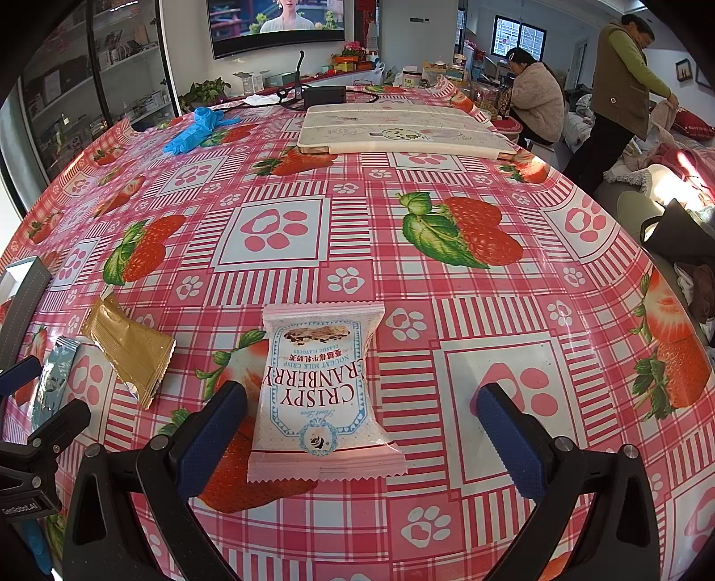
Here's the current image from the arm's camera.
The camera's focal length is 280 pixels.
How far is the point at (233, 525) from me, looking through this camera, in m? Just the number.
0.076
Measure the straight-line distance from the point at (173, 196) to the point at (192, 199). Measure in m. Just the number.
0.038
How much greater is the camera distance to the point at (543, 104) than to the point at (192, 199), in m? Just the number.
0.889
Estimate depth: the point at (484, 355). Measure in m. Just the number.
0.121
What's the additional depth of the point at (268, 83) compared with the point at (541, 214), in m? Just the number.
1.531
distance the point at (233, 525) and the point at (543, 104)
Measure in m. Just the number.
2.081
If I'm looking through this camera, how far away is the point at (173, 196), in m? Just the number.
0.214
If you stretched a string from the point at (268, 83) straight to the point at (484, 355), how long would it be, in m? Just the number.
2.665
